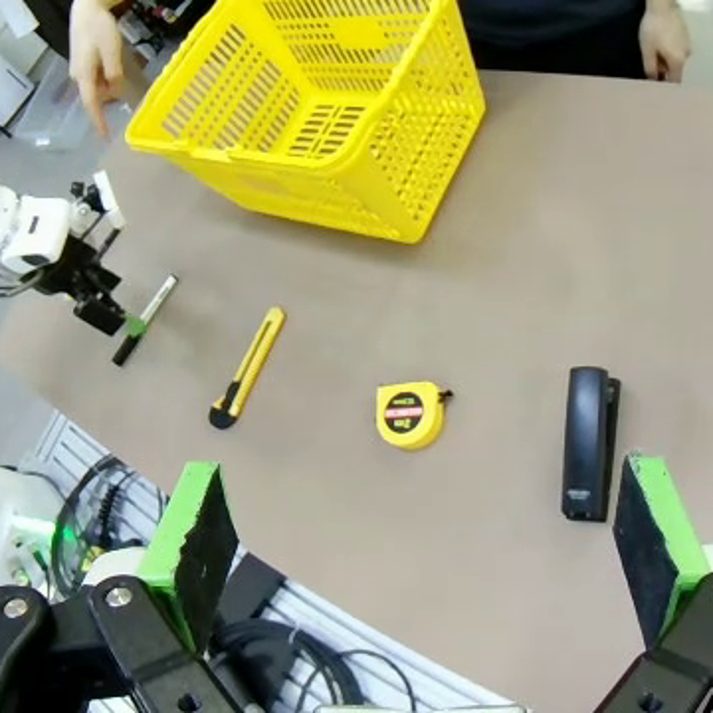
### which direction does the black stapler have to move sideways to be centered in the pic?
Left

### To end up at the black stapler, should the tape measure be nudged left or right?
Right

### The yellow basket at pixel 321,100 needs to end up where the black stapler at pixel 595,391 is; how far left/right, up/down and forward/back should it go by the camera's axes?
Right: 10.2 inches, then down: 12.1 inches, then back: 16.1 inches

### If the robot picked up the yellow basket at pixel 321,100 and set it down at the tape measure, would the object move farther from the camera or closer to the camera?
Closer

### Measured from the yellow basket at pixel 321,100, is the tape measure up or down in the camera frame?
Down

